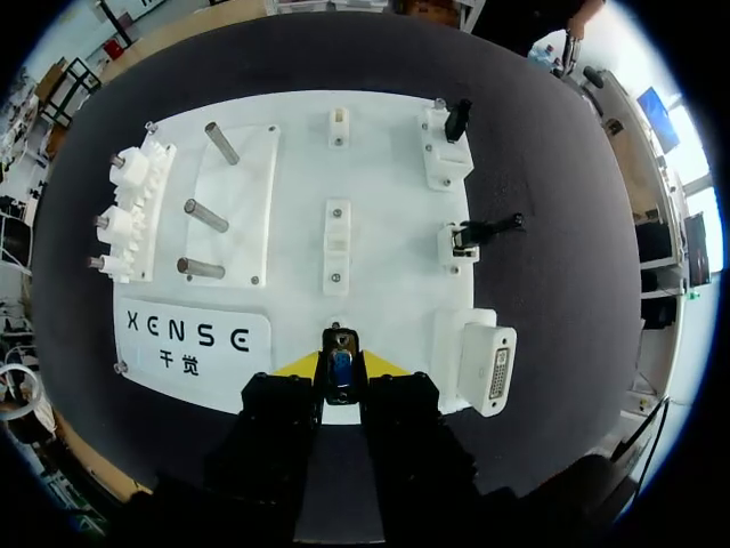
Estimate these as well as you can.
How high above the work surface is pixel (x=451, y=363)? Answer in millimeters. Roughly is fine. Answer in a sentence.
Pixel (x=451, y=363) is 33 mm above the work surface.
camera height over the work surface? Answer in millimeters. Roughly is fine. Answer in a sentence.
The lens's height over the work surface is 155 mm.
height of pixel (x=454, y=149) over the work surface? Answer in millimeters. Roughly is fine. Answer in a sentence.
Measured up from the work surface, pixel (x=454, y=149) is at 28 mm.
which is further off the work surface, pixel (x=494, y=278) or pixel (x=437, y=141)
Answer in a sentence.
The one that's higher is pixel (x=437, y=141).
